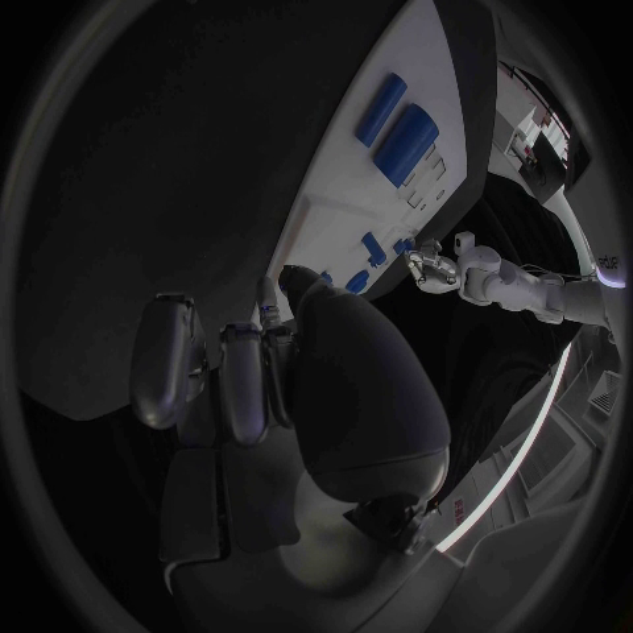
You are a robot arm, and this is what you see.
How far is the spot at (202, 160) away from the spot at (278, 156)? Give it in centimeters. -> 4.7
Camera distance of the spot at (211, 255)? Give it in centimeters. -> 12.3
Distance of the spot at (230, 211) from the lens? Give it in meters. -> 0.106
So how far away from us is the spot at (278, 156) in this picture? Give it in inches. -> 3.7
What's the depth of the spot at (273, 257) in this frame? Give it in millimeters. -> 167
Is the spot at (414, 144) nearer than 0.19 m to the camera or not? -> yes
